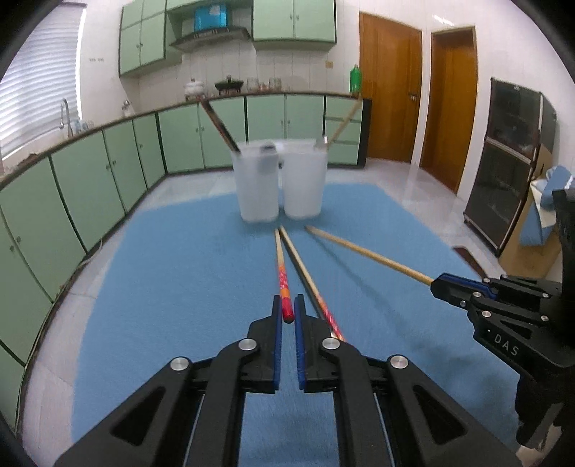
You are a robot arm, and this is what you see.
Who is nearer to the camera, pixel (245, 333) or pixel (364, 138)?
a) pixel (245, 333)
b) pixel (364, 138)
a) pixel (245, 333)
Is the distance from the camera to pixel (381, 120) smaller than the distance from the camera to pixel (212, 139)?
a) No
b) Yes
a) No
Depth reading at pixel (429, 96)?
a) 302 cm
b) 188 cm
b) 188 cm
